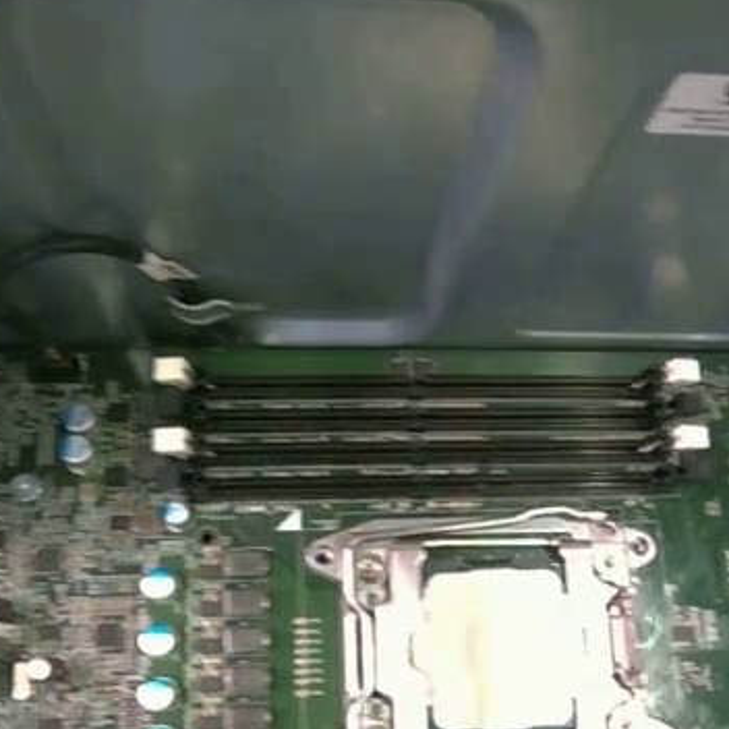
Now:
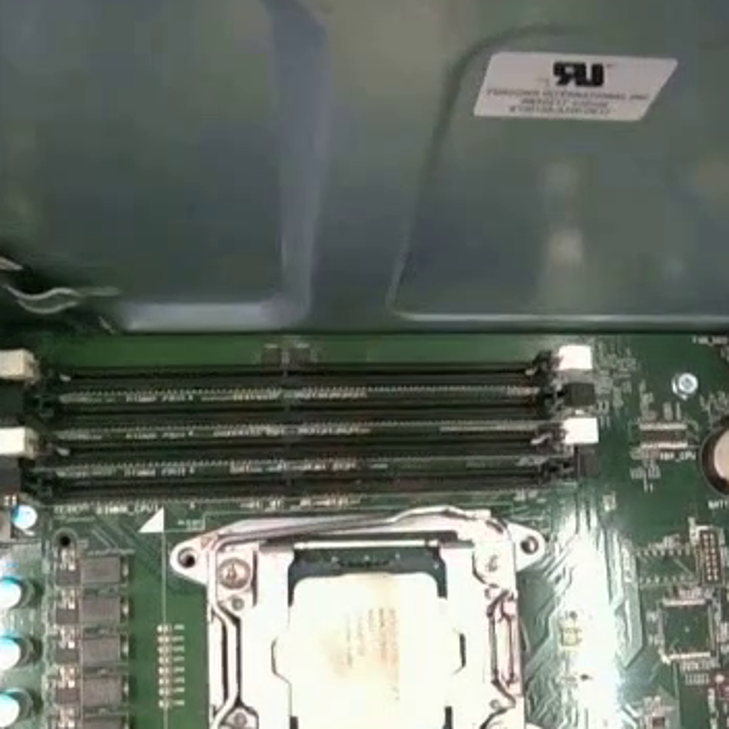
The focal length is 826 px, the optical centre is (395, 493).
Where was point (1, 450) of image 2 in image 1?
[160, 448]
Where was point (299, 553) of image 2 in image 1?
[429, 551]
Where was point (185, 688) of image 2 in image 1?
[323, 678]
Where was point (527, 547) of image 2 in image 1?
[637, 549]
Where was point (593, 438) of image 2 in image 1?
[704, 443]
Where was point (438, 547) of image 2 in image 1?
[558, 547]
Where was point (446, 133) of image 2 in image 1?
[614, 149]
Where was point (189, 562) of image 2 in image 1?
[323, 559]
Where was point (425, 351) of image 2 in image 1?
[538, 365]
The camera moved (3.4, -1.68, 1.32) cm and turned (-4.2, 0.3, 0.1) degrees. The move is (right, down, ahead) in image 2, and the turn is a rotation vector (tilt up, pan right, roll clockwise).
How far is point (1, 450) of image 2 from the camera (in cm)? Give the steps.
Same point in image 1: (160, 448)
Lens distortion: small
Corrected for the turn = (160, 448) rotated by (4.2, -0.3, -0.1) degrees = (154, 387)
Disparity in x = 154 - 1 = 153 px
Pixels from centre = 154 - 395 = -241 px
Depth = (focal length · move right - pixels from centre · move ahead) / disparity = (826 · 3.4 - (-241) · 1.32) / 153 = (2808.4 - (-318.12)) / 153 = 3126.52 / 153 = 20.4 cm
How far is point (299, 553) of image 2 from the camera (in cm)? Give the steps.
Same point in image 1: (429, 551)
Lens distortion: small
Corrected for the turn = (429, 551) rotated by (4.2, -0.3, -0.1) degrees = (425, 490)
Disparity in x = 425 - 299 = 126 px
Pixels from centre = 425 - 395 = 30 px
Depth = (focal length · move right - pixels from centre · move ahead) / disparity = (826 · 3.4 - 30 · 1.32) / 126 = (2808.4 - 39.6) / 126 = 2768.8 / 126 = 22.0 cm
